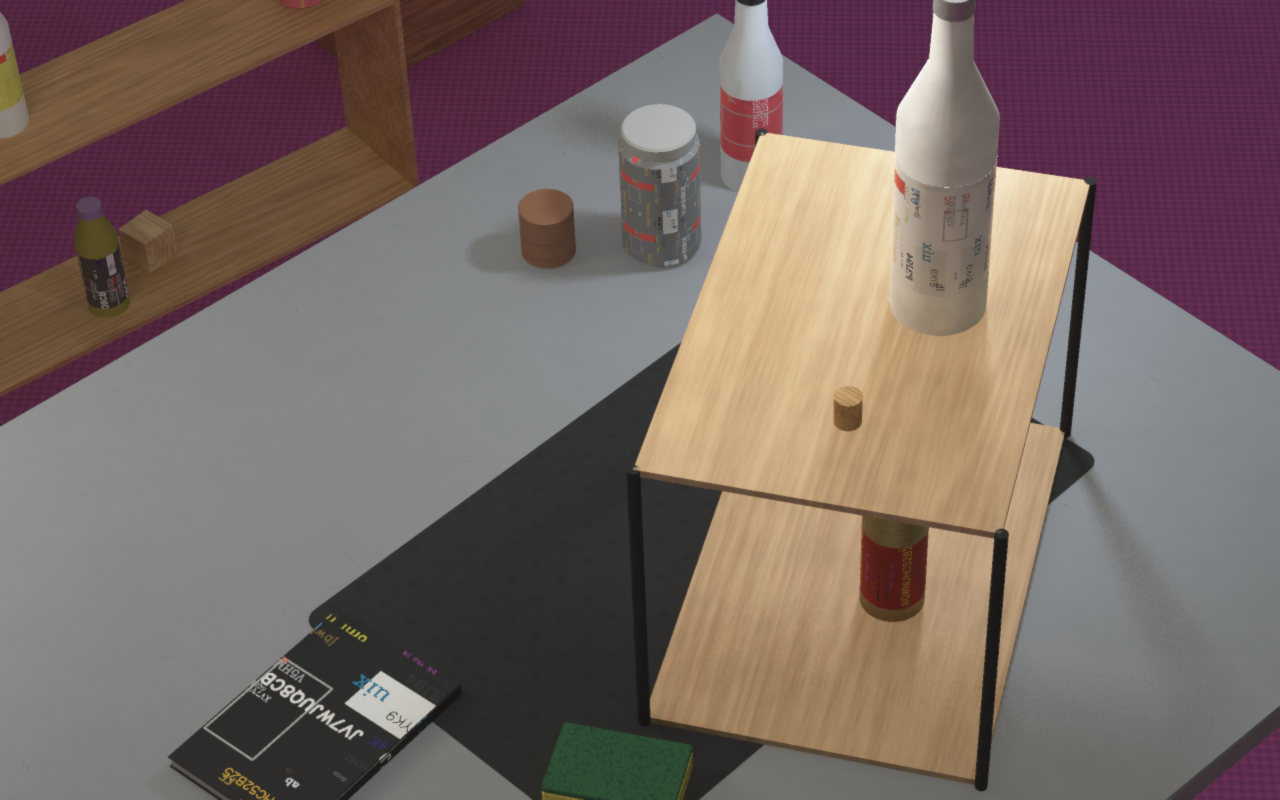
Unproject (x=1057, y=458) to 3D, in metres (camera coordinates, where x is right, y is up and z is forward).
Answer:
(0.365, -0.051, 2.586)

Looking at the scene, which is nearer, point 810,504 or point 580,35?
point 810,504

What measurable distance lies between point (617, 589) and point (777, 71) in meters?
0.564

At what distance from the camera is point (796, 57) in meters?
4.528

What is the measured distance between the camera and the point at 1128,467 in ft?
8.485

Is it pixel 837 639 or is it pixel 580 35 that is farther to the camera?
pixel 580 35

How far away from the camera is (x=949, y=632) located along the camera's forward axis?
2446mm

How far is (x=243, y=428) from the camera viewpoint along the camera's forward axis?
2.653 m

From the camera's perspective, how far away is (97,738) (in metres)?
2.401

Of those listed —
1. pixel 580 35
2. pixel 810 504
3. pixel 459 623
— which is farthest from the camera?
pixel 580 35

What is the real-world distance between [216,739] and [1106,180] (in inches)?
88.67

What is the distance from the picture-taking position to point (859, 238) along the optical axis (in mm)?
2371

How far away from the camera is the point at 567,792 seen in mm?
2314

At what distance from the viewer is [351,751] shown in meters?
2.367

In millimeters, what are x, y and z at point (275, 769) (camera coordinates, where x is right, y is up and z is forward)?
(-290, -294, 2356)

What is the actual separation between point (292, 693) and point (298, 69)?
227.1cm

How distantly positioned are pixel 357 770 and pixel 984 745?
1.627ft
